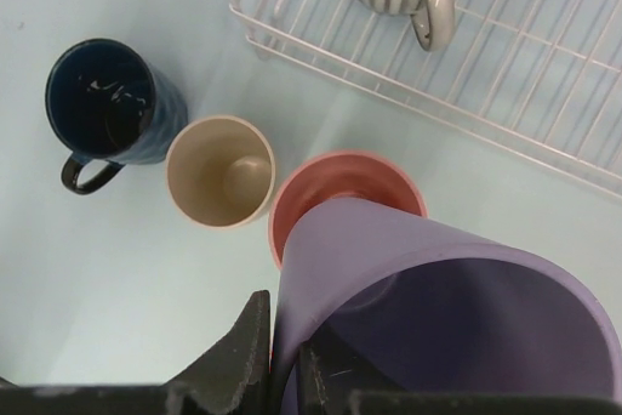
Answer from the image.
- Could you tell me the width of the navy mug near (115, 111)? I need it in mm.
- Around 95 mm, I'd say.
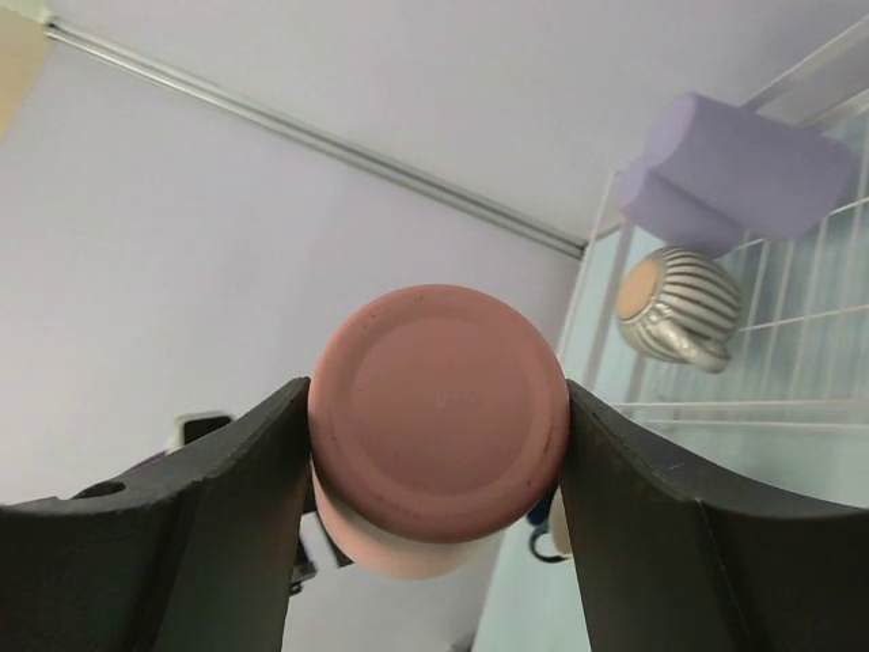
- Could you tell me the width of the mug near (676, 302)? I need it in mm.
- Around 100 mm, I'd say.
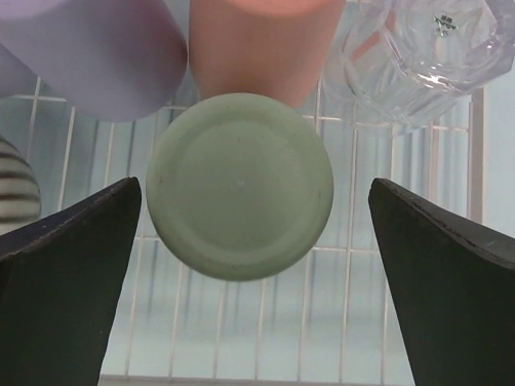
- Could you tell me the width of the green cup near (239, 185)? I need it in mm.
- Around 59 mm, I'd say.
